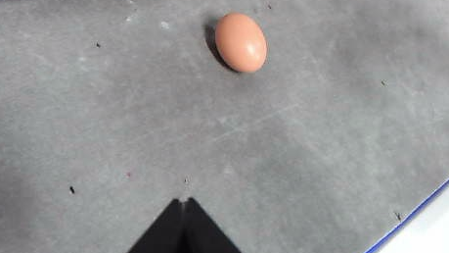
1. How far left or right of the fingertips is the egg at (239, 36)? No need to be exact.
48 mm right.
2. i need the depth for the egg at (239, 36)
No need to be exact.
398 mm.
